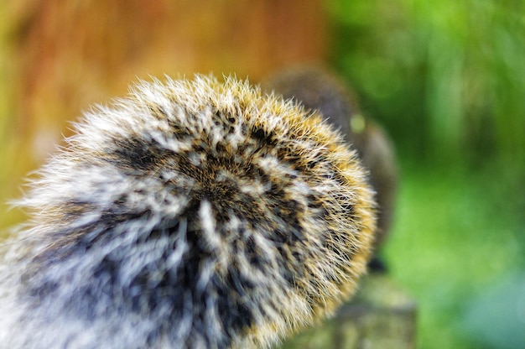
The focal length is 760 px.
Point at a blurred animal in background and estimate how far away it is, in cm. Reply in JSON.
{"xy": [352, 129], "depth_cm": 66.9}
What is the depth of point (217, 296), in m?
0.46
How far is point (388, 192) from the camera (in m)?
0.75
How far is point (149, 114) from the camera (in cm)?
49.4
